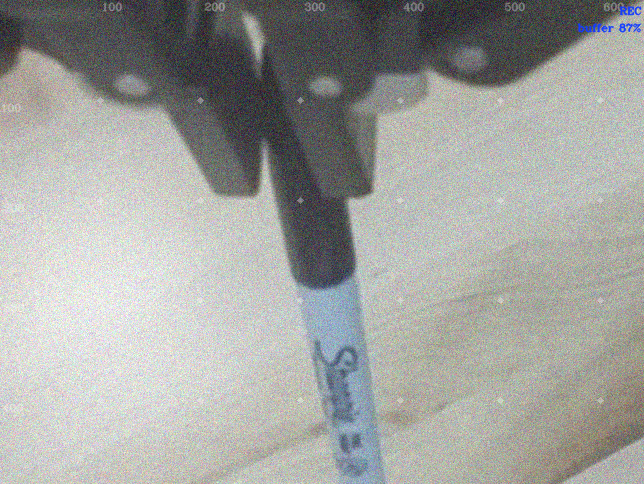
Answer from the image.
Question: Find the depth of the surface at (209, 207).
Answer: 40.0 cm

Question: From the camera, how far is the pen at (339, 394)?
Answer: 20.6 cm

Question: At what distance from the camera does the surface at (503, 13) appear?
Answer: 10.8 cm

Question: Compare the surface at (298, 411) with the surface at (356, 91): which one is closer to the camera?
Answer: The surface at (356, 91)

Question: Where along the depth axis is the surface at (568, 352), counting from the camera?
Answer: 36.6 cm

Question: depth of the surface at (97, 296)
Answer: 39.1 cm

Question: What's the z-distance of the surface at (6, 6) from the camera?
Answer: 10.9 cm

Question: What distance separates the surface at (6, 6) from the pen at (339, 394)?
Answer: 11.7 cm

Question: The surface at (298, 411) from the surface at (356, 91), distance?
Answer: 25.1 cm

